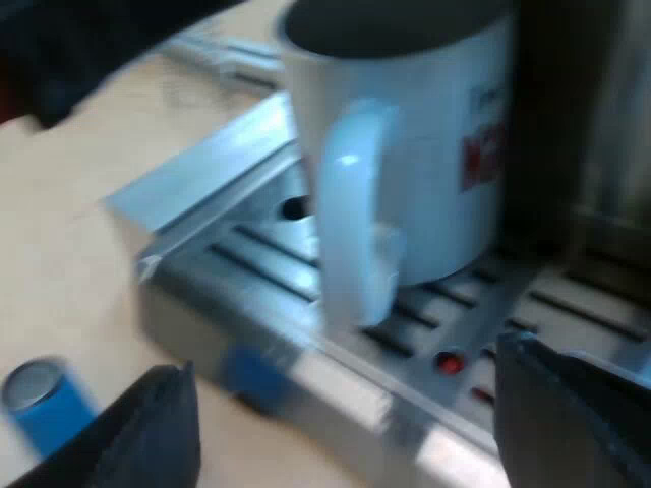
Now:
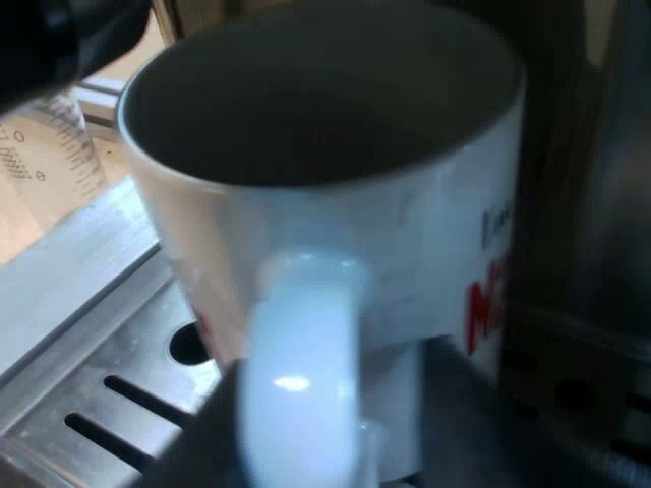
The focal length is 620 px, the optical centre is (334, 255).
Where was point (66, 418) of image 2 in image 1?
[209, 246]
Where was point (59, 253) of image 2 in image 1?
[203, 155]
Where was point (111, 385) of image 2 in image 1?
[238, 230]
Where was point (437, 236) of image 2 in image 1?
[444, 98]
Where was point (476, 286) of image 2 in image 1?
[468, 139]
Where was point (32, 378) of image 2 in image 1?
[186, 225]
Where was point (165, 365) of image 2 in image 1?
[276, 220]
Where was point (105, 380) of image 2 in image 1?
[234, 227]
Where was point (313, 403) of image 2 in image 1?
[359, 156]
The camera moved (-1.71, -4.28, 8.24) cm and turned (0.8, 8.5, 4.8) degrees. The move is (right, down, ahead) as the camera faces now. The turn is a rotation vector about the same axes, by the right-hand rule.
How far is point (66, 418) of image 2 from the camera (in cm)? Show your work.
Match in image 1: (209, 246)
Lens distortion: small
Corrected for the turn = (209, 246) rotated by (-0.8, -8.5, -4.8) degrees = (110, 269)
Shift in y = 269 − 418 = -149 px
Pixels from centre = 269 − 255 = 14 px
Depth = (focal length × move down − pixels from centre × move ahead) / shift = (620 × (-4.28) − 14 × 8.24) / (-149) = (-2653.6 − 115.36) / (-149) = -2768.96 / (-149) = 18.6 cm
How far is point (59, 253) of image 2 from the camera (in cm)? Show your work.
Match in image 1: (203, 155)
Lens distortion: small
Corrected for the turn = (203, 155) rotated by (-0.8, -8.5, -4.8) degrees = (95, 175)
Shift in y = 175 − 253 = -78 px
Pixels from centre = 175 − 255 = -80 px
Depth = (focal length × move down − pixels from centre × move ahead) / shift = (620 × (-4.28) − (-80) × 8.24) / (-78) = (-2653.6 − (-659.2)) / (-78) = -1994.4 / (-78) = 25.6 cm
